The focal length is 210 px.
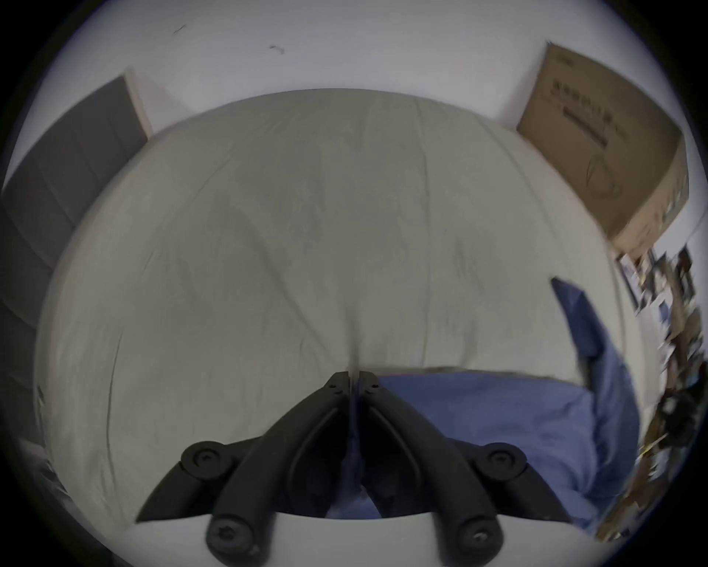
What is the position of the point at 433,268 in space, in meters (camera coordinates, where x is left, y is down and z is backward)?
(-0.064, -0.013, -0.163)

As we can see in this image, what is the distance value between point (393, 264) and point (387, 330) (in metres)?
0.054

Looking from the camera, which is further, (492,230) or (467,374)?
(492,230)

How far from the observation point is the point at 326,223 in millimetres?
176

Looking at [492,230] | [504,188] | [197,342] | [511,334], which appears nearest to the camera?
[197,342]

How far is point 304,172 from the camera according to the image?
8.33 inches

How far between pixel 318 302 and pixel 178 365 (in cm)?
11.8

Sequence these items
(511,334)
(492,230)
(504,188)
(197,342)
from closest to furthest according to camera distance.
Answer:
(197,342)
(511,334)
(492,230)
(504,188)

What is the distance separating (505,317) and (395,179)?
7.14 inches

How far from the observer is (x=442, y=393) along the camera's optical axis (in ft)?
0.398

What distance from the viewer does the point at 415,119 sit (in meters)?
0.338

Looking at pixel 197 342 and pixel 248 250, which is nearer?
pixel 197 342

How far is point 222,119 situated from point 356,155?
1.375ft

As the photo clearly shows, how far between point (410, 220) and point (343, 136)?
194 millimetres

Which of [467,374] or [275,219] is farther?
[275,219]

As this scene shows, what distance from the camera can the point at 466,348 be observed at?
0.443 ft

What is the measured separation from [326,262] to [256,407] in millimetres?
113

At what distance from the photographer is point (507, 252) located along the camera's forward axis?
18.2 cm

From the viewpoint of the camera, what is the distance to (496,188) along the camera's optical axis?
23.9 cm

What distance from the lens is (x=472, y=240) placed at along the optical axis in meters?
0.183

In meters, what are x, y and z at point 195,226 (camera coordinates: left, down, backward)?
(0.162, -0.059, -0.168)

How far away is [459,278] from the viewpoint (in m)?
0.161

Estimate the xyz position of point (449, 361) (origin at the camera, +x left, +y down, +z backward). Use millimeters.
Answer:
(-66, 54, -130)
